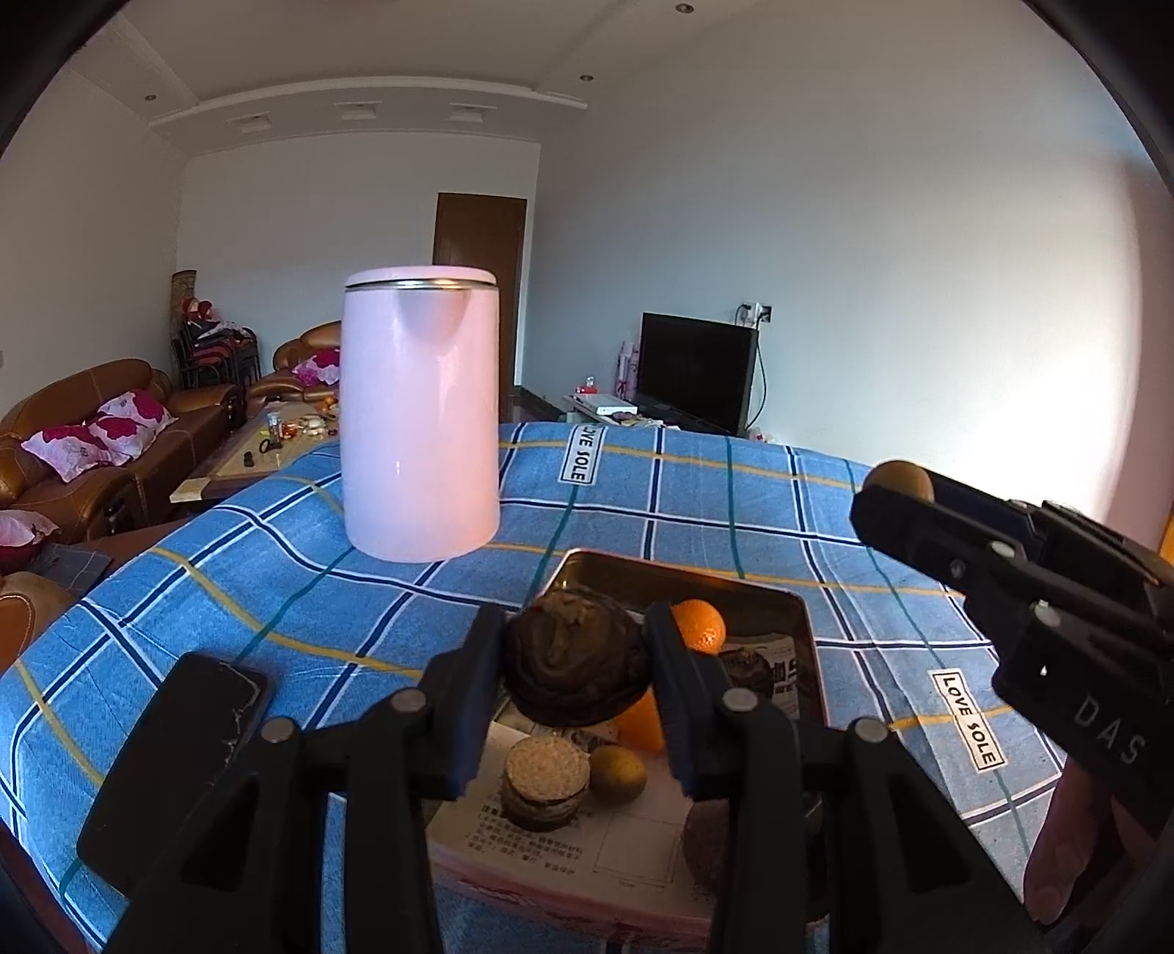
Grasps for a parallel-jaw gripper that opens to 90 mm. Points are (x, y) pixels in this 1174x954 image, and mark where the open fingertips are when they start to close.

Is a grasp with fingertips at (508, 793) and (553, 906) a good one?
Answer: No

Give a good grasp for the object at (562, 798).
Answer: [[479, 787], [609, 798]]

